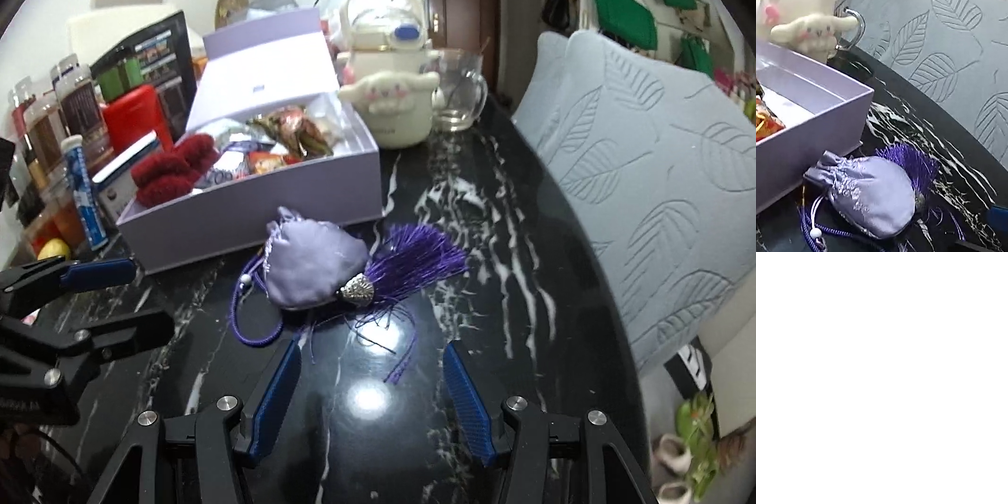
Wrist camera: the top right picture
What distance separates pixel (x=885, y=37) from the camera?
Answer:
The camera sees pixel (x=885, y=37) at a depth of 59.2 cm.
How much further from the lens than pixel (x=838, y=87) is pixel (x=974, y=145)?
Answer:
The range offset of pixel (x=974, y=145) beyond pixel (x=838, y=87) is 9.5 cm.
I need to know if pixel (x=906, y=203) is closer than 10 cm to the camera.
Answer:
no
Quick check: how far is pixel (x=838, y=87) from pixel (x=862, y=68)?
Answer:
A straight line from pixel (x=838, y=87) to pixel (x=862, y=68) would be 19.3 cm long.
how much farther is pixel (x=958, y=147) compared to pixel (x=793, y=178)
Answer:
Pixel (x=958, y=147) is more remote from the camera than pixel (x=793, y=178) by 14.3 cm.
Taking depth into account, what's the distance between pixel (x=793, y=178) and pixel (x=958, y=147)?
Answer:
A string stretched from pixel (x=793, y=178) to pixel (x=958, y=147) would measure 21.0 cm.
Say the depth of pixel (x=862, y=68).
Answer:
Relative to the camera, pixel (x=862, y=68) sits at a depth of 44.0 cm.
How much is the distance from pixel (x=974, y=145) to pixel (x=906, y=203)?
Answer:
The distance of pixel (x=974, y=145) from pixel (x=906, y=203) is about 19.6 cm.
